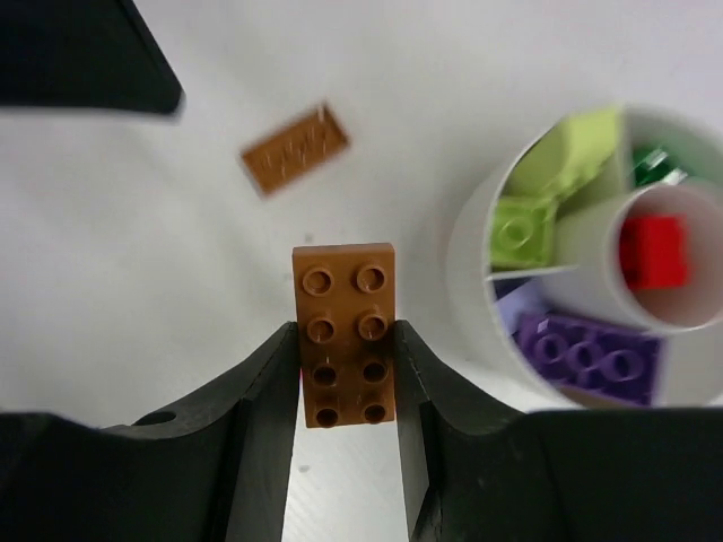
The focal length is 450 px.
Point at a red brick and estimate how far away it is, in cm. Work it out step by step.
Pixel: (653, 251)
Opposite edges: (650, 215), (656, 289)
Span in the image = sqrt((656 - 650)**2 + (289 - 215)**2) = 74 px
True span ~ 3.2 cm
Distance = focal length * true span / span in the image = 450 * 3.2 / 74 = 19.5 cm
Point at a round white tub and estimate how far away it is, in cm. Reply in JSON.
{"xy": [469, 260], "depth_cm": 21.3}
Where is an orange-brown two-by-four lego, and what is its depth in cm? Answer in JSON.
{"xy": [343, 288], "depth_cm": 14.2}
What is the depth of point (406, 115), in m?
0.30
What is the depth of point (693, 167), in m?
0.23
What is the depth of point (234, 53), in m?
0.29
